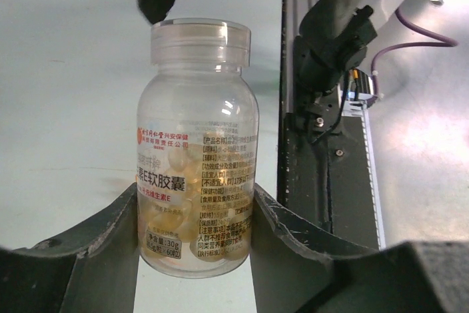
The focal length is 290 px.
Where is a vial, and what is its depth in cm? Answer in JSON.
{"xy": [198, 107], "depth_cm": 10.0}
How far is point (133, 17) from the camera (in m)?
0.55
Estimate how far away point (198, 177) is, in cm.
10.2
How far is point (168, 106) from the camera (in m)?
0.10
